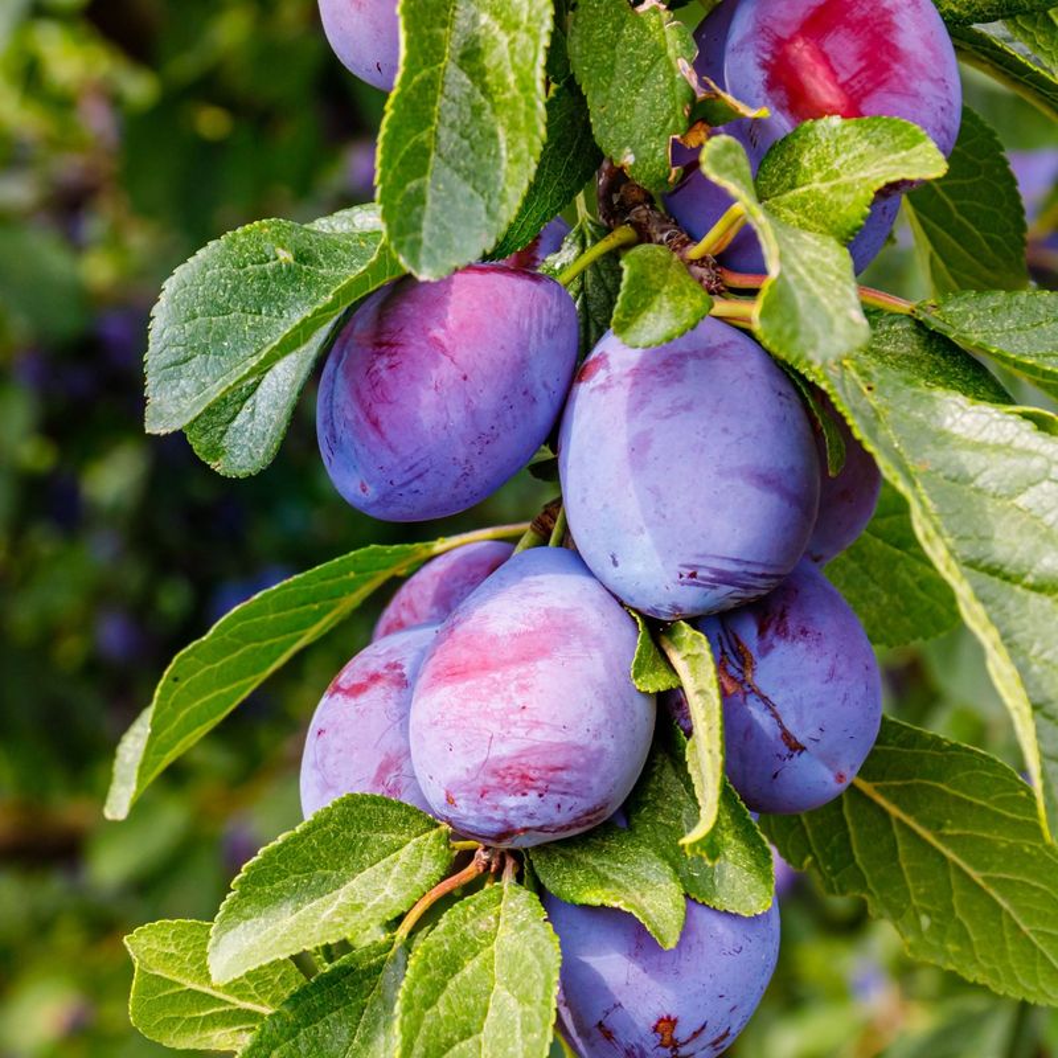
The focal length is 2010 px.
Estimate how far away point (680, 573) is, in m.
0.289
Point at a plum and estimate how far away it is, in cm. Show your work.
Location: (688, 472)
Opposite edges: (669, 343), (709, 612)
Size in pixels = sqrt((709 - 669)**2 + (612 - 343)**2) = 272 px
Actual size ~ 3.9 cm
Distance = focal length * actual size / size in pixels = 2010 * 3.9 / 272 = 28.8 cm
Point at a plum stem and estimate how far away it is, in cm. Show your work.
Location: (445, 892)
Opposite edges: (396, 935), (489, 852)
Size in pixels = sqrt((489 - 396)**2 + (935 - 852)**2) = 125 px
Actual size ~ 1.9 cm
Distance = focal length * actual size / size in pixels = 2010 * 1.9 / 125 = 30.6 cm
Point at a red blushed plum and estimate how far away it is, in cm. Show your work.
Location: (532, 706)
Opposite edges: (505, 847), (561, 550)
Size in pixels = sqrt((561 - 505)**2 + (847 - 550)**2) = 302 px
Actual size ~ 4.4 cm
Distance = focal length * actual size / size in pixels = 2010 * 4.4 / 302 = 29.3 cm
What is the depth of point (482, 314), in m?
0.301
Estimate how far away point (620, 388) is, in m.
0.294
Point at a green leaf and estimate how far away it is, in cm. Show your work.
Location: (255, 653)
Opposite edges: (109, 792), (521, 527)
Size in pixels = sqrt((521 - 109)**2 + (792 - 527)**2) = 490 px
Actual size ~ 8.5 cm
Distance = focal length * actual size / size in pixels = 2010 * 8.5 / 490 = 34.9 cm
